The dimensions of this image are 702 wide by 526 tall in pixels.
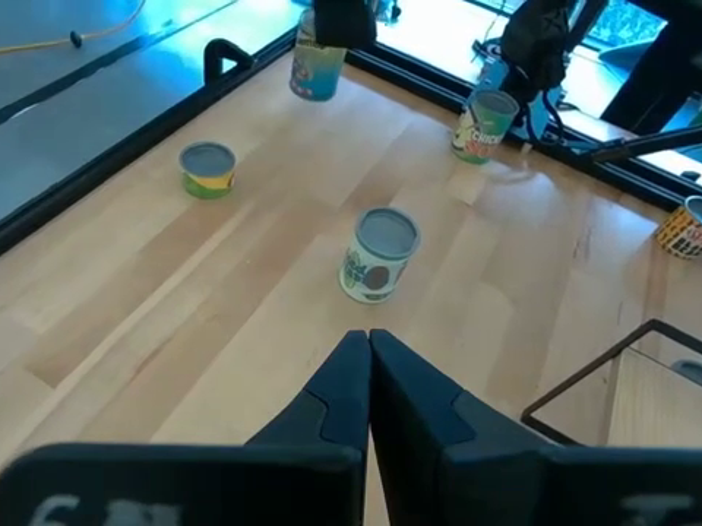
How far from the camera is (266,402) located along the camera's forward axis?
0.419 meters

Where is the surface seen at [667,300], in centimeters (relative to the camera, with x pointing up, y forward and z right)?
(-4.7, 61.6, 39.5)

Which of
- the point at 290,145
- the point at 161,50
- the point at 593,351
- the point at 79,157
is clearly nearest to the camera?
the point at 593,351

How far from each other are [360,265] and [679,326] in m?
0.412

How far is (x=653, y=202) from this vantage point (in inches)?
28.99

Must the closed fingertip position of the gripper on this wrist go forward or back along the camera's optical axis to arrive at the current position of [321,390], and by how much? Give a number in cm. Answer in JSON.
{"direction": "back", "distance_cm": 3.6}

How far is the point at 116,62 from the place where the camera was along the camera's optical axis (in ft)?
6.935

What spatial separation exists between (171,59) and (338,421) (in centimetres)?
252.3

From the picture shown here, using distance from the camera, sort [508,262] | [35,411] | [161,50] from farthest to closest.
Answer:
[161,50] → [508,262] → [35,411]

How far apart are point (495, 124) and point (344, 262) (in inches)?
12.64

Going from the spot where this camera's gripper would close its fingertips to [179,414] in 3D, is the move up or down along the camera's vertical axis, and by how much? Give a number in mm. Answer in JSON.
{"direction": "down", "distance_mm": 110}

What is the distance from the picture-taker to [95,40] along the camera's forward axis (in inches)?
85.57

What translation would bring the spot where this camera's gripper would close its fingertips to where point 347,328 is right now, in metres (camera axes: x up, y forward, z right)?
(-0.047, 0.376, -0.007)

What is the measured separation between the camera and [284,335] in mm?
465

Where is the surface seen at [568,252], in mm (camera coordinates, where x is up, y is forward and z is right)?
(14, 632, 280)

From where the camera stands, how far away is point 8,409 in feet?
1.195

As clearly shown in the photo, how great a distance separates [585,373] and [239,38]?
251.4 centimetres

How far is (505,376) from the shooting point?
494 millimetres

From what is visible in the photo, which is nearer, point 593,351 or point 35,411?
point 35,411

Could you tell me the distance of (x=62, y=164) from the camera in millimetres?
1669

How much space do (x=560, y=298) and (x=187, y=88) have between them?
1.998 metres

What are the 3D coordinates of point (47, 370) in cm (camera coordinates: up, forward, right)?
(-9.4, 39.1, -26.5)

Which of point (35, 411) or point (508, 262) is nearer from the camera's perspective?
point (35, 411)

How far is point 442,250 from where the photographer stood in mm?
584

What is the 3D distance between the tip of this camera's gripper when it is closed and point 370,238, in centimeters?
36.1

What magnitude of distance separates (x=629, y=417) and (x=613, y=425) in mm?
16

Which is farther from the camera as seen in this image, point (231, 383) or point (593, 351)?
point (593, 351)
